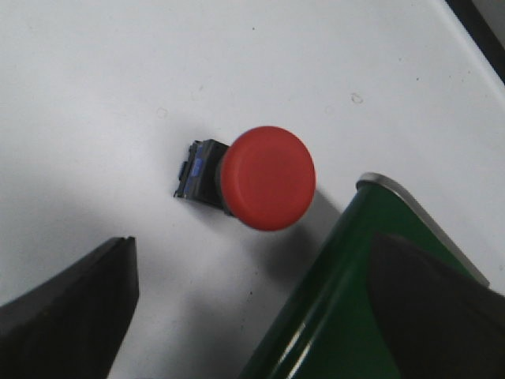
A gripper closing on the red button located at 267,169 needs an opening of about 3.8cm.
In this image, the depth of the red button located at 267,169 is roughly 14.4cm.
